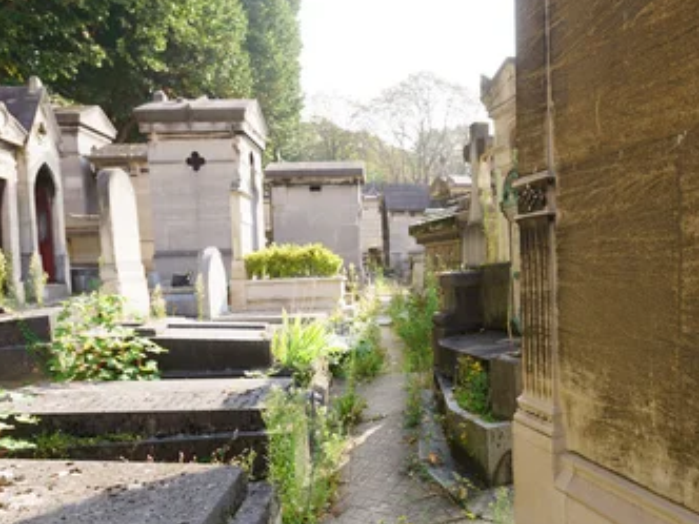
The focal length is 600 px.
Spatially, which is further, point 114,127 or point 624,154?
point 114,127

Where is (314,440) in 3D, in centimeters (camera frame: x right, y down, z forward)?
(-28, 153, 509)

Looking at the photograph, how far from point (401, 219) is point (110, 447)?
91.6ft

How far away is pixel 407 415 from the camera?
630 centimetres

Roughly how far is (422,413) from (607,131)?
465 centimetres

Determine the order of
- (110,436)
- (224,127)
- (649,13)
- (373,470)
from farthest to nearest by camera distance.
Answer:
(224,127)
(373,470)
(110,436)
(649,13)

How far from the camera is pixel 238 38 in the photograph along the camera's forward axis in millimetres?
27000

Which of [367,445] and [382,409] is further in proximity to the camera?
[382,409]

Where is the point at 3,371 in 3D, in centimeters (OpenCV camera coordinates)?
(-300, 98, 565)

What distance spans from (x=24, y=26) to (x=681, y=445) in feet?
72.7

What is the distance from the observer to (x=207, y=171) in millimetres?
14548

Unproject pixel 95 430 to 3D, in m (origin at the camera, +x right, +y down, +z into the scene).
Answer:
(-1.72, 1.17, 4.32)

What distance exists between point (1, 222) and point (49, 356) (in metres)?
10.4

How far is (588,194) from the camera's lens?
2.13 metres

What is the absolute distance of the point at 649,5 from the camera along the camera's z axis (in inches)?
70.4

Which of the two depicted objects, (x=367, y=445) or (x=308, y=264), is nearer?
(x=367, y=445)

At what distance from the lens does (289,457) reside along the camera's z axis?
4076 millimetres

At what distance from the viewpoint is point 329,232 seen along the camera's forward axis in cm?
1886

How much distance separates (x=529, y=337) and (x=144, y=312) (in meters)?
7.01

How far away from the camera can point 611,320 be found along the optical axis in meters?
1.99

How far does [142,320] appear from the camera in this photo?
25.0 ft

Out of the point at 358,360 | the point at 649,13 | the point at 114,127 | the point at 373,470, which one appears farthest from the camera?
the point at 114,127

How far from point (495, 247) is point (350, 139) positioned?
35.3m
